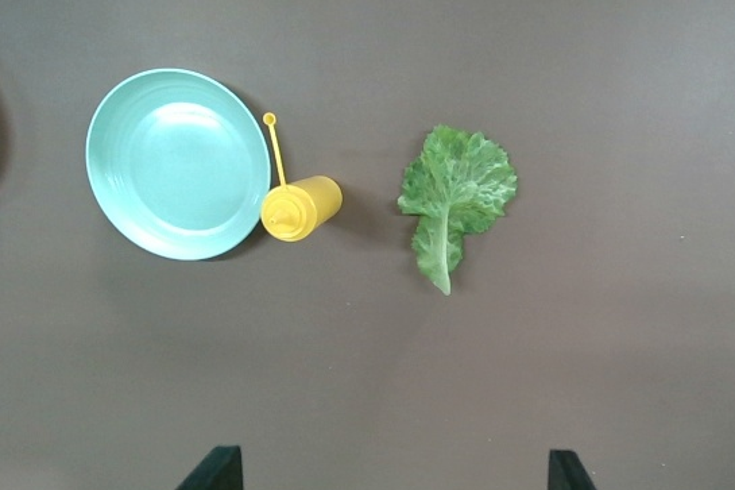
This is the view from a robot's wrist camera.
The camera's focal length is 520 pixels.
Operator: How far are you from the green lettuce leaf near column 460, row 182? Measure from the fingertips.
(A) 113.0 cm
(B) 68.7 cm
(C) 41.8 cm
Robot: (C) 41.8 cm
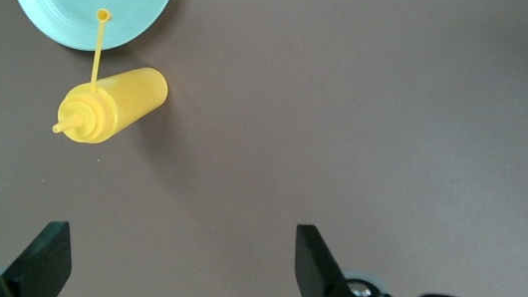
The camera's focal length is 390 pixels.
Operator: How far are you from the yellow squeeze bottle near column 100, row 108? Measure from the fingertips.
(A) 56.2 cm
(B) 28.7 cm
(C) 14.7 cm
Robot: (C) 14.7 cm
